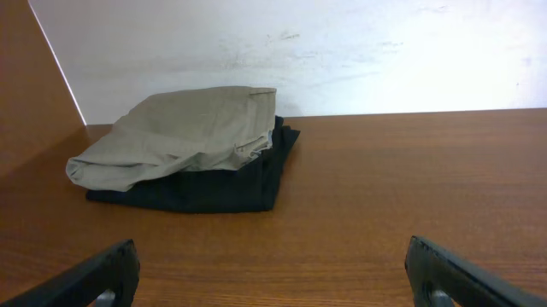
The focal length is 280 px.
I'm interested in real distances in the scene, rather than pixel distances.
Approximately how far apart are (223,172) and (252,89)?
0.738 feet

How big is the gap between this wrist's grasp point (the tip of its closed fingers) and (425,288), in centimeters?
4.9

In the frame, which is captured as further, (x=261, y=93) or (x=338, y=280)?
(x=261, y=93)

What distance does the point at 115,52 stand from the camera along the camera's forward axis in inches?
23.25

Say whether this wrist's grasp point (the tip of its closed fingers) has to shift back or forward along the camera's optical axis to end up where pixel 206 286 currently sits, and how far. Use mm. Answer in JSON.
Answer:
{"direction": "forward", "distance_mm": 179}

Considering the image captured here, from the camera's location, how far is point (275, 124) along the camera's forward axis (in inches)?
19.62

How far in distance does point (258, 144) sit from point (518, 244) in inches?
12.55

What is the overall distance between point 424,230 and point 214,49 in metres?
0.494

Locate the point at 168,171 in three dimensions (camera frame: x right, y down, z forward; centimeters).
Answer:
(-14.1, 2.3, 36.8)

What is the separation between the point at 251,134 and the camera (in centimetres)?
43.2

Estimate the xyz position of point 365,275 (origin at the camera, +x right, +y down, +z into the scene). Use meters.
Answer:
(0.089, 0.120, 0.272)

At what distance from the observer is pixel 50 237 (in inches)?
13.87

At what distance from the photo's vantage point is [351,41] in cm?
53.9

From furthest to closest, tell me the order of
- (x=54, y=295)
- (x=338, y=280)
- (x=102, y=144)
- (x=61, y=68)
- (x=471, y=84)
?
(x=61, y=68) > (x=471, y=84) > (x=102, y=144) > (x=338, y=280) > (x=54, y=295)

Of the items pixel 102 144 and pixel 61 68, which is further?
pixel 61 68

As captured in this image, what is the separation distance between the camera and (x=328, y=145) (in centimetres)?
50.6

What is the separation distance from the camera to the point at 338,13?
516 millimetres

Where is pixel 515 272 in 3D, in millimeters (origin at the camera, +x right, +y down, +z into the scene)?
(230, 113, 262)

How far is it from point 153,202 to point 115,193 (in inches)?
2.36

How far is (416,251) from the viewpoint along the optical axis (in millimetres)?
89

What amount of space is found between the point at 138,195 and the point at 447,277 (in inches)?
14.88

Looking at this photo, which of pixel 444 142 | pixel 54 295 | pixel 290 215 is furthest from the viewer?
pixel 444 142

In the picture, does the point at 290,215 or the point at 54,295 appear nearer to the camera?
the point at 54,295

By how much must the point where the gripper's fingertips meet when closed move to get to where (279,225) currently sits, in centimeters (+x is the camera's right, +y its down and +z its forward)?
(0.6, 5.4, 24.5)

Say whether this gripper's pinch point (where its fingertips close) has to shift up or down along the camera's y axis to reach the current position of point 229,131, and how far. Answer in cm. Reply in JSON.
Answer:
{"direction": "up", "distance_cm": 6.9}

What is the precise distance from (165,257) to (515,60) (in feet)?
2.274

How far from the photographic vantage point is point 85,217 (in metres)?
0.382
